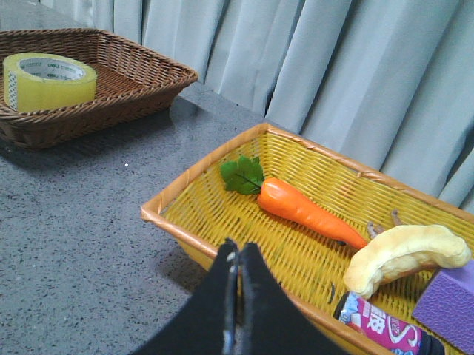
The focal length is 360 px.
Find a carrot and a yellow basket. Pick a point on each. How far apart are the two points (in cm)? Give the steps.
Carrot: pixel (280, 199), depth ~ 41.9 cm
Yellow basket: pixel (195, 210), depth ~ 36.2 cm
Offset across the image ~ 9.2 cm
Depth offset = 41.9 - 36.2 = 5.7 cm
Total distance = sqrt(offset across the image**2 + depth offset**2) = sqrt(9.2**2 + 5.7**2) = 10.8 cm
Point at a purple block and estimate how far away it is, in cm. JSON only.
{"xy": [445, 306], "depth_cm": 34.1}
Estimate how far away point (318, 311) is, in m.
0.255
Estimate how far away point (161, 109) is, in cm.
61.1
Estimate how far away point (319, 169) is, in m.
0.497
